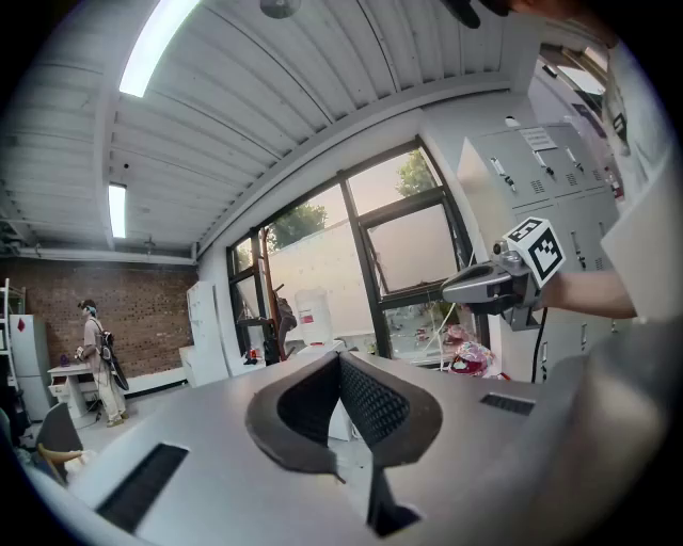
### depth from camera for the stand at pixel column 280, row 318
roughly 0.87 m

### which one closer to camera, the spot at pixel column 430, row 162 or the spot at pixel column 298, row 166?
the spot at pixel column 430, row 162

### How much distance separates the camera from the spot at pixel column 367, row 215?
roughly 1.56 m

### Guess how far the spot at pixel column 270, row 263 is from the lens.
roughly 2.32 m

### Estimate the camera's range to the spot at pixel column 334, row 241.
roughly 1.81 m

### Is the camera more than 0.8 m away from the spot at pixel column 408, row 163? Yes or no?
yes

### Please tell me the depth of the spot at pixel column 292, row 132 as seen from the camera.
roughly 1.34 m

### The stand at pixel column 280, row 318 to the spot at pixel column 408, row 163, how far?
roughly 1.86 m

